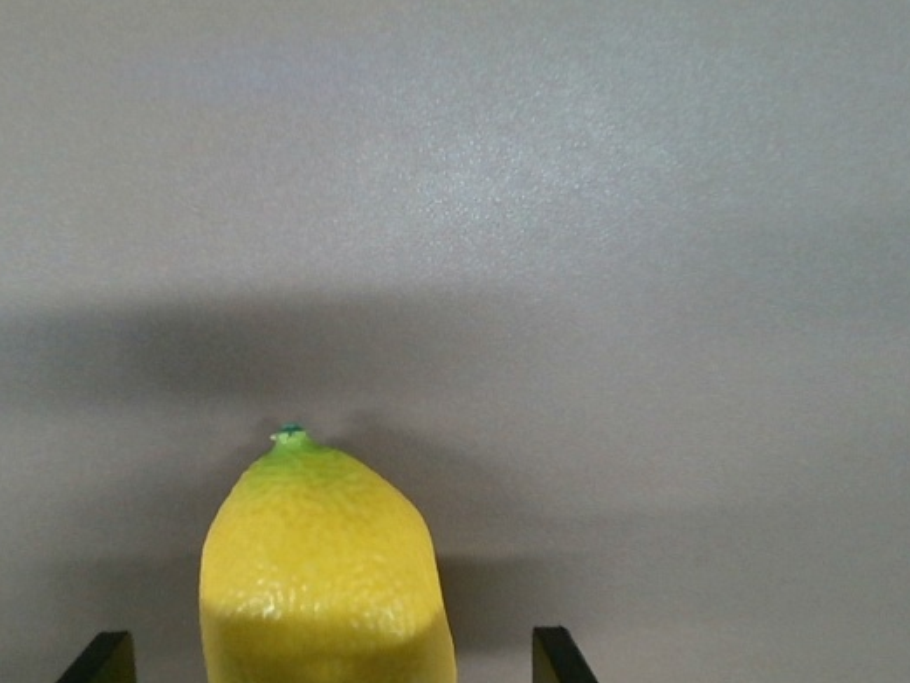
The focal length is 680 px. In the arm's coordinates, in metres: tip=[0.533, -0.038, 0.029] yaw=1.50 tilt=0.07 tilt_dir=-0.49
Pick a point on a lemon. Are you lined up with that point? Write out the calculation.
Lemon: at (327, 641)
Where the gripper would land: (335, 638)
Error right in the image ≈ 0.001 m
Error up in the image ≈ 0.012 m
Image right, in the arm's axes = (cos(yaw), sin(yaw)) = (cos(1.50), sin(1.50)) = (0.071, 0.997)
Image up, in the arm's axes = (-sin(yaw), cos(yaw)) = (-0.997, 0.071)
Move = error right × image right + error up × image up = 0.001 × (0.071, 0.997) + 0.012 × (-0.997, 0.071) = (-0.012, 0.002) m
Target = tip + move = (0.533, -0.038) + (-0.012, 0.002) = (0.521, -0.036) m
Distance to move = √((-0.012)² + 0.002²) = 0.012 m
Lined up (within 0.02 m)? 0.012 < 0.02, so yes
